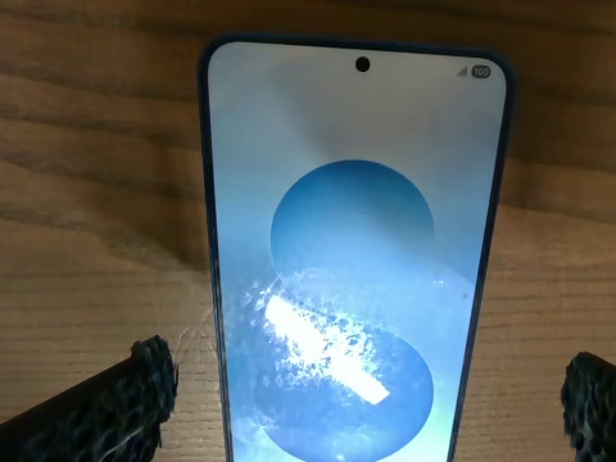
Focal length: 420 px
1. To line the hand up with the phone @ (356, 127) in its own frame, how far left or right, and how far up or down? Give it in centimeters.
left 0.2 centimeters / up 5.0 centimeters
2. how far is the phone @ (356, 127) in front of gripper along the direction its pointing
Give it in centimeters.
3.2 centimeters
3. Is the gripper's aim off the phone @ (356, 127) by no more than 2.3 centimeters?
no
